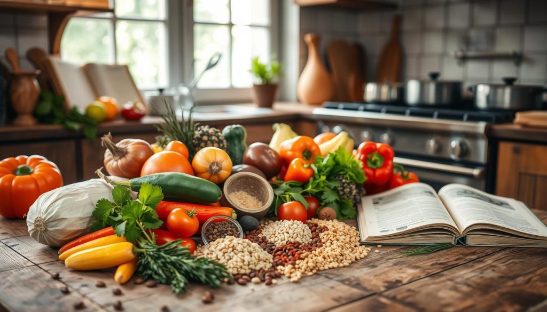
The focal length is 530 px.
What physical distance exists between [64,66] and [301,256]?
2.18m

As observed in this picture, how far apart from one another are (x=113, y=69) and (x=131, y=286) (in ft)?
7.66

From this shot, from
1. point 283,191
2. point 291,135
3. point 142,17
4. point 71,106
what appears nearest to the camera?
point 283,191

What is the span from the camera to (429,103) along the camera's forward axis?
3.03 meters

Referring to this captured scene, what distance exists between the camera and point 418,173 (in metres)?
2.80

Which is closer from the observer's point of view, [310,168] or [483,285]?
[483,285]

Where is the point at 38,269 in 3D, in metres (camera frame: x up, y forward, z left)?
(-0.22, 1.04, 0.46)

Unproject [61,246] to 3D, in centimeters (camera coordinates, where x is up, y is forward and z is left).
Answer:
(-20, 116, 46)

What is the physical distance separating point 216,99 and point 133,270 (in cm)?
279

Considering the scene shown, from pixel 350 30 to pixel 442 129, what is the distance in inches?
66.8

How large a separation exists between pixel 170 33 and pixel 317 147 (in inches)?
87.3

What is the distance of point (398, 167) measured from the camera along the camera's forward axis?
1.70 m

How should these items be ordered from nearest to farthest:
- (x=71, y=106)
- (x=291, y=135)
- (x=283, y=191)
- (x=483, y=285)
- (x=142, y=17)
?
(x=483, y=285) < (x=283, y=191) < (x=291, y=135) < (x=71, y=106) < (x=142, y=17)

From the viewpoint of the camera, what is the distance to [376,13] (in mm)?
3967

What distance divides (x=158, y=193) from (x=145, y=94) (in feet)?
7.62

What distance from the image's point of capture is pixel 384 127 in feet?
9.59

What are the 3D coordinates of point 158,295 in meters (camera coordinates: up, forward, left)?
(-0.24, 0.91, 0.20)

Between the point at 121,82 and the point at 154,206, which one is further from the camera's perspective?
the point at 121,82

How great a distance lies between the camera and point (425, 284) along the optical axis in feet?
3.16

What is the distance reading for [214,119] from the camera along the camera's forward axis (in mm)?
2877

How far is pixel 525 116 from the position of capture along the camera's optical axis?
241 centimetres

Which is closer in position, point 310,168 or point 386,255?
point 386,255

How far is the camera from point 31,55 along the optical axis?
9.00 ft
